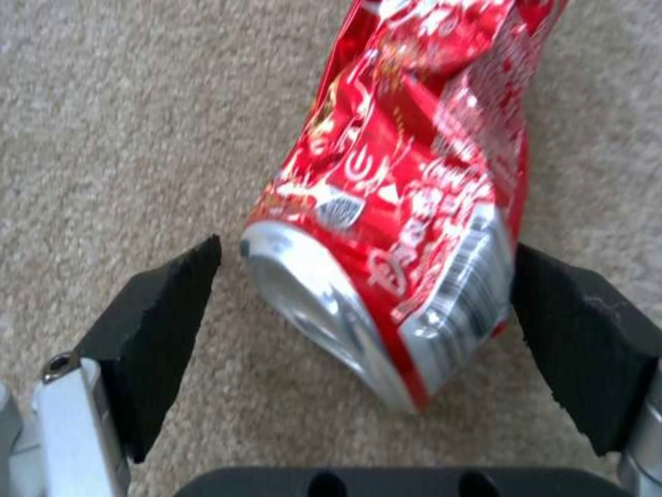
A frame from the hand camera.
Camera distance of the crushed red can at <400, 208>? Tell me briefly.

Maybe 87 mm.

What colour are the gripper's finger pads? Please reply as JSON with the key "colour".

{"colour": "black"}

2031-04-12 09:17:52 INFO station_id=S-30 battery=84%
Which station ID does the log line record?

S-30

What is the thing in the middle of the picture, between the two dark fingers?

It is a drink can.

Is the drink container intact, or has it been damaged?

It has been crushed, with its sides dented and creased.

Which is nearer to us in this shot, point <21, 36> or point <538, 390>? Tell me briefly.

I'd say point <538, 390>.

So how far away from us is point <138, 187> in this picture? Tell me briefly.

It's roughly 132 mm from the lens.

